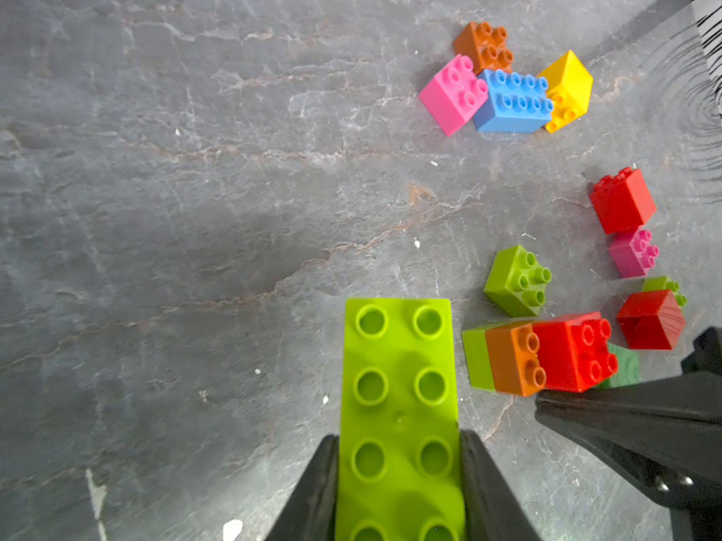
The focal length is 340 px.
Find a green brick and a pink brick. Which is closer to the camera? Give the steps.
Green brick: at (400, 505), depth ~ 7.9 cm
Pink brick: at (453, 94), depth ~ 20.4 cm
Compare the depths: 7.9 < 20.4
Closer: green brick
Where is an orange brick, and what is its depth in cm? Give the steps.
Location: (480, 41)
Opposite edges: (454, 50), (506, 46)
Span in the image = sqrt((506 - 454)**2 + (50 - 46)**2) = 52 px
Real span ~ 3.8 cm
Depth = focal length * real span / span in the image = 340 * 3.8 / 52 = 24.8 cm
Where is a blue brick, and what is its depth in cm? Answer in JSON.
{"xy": [516, 109], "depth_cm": 23.2}
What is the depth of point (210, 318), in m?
0.14
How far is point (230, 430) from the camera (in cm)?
13.3
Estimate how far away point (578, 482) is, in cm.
23.1
